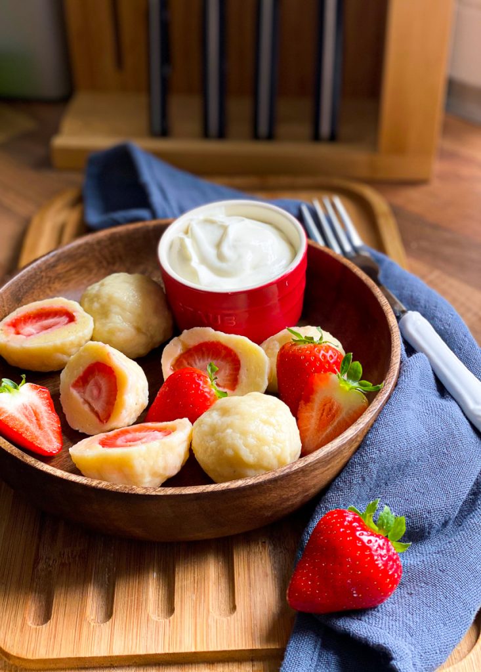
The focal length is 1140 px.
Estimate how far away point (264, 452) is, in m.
0.55
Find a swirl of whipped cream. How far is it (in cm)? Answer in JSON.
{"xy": [229, 252], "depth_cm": 64.6}
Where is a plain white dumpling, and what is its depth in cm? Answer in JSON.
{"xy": [246, 438], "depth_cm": 54.9}
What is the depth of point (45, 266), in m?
0.69
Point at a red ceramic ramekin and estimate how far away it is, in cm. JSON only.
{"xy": [243, 301], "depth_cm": 63.3}
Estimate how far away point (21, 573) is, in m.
0.57
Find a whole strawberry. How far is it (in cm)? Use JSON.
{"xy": [349, 561], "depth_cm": 52.2}
